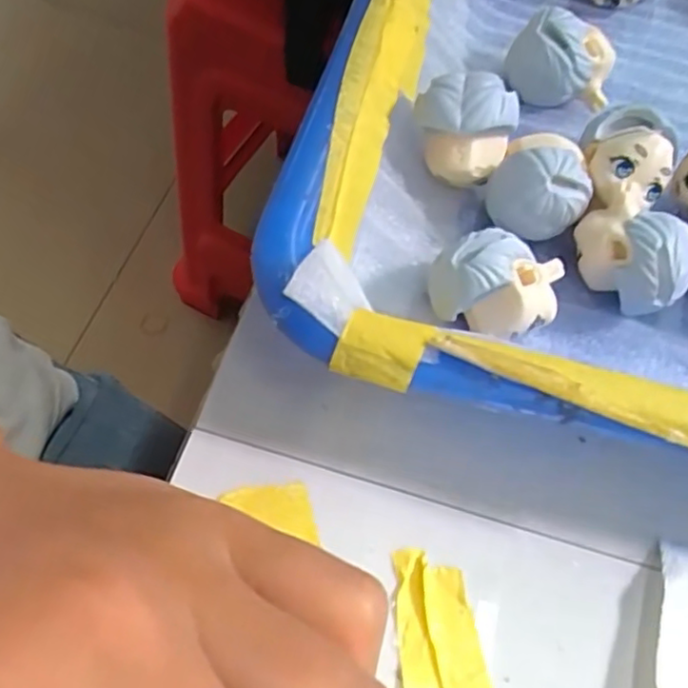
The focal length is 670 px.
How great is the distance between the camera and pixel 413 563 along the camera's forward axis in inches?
5.31

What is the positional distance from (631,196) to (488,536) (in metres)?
0.083

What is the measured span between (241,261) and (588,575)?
0.765m

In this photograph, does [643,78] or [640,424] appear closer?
[640,424]

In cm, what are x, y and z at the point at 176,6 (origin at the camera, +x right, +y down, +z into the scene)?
(-15.9, -32.1, 64.2)

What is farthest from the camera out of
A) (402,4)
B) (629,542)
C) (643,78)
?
(643,78)

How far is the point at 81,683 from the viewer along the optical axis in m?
0.076

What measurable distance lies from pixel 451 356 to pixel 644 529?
6.2 cm

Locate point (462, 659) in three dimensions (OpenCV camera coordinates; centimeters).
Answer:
(2.3, 6.1, 12.8)

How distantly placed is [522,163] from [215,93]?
0.560 metres

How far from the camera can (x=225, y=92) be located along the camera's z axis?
0.640 m

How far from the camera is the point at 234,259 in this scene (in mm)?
865

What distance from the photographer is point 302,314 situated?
4.89 inches

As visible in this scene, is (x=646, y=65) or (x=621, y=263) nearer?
(x=621, y=263)

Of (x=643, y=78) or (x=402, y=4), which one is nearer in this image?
(x=402, y=4)

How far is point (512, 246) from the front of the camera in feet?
0.453

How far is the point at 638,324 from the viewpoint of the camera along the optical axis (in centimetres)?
15.8

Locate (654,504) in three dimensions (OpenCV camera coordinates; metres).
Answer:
(0.067, 0.035, 0.142)

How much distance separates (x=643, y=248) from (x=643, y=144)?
28 mm

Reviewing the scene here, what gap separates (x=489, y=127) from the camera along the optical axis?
15.0 cm

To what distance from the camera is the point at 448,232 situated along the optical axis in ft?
0.548

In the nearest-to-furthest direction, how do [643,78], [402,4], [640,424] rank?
1. [640,424]
2. [402,4]
3. [643,78]

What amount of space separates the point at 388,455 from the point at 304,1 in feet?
2.084
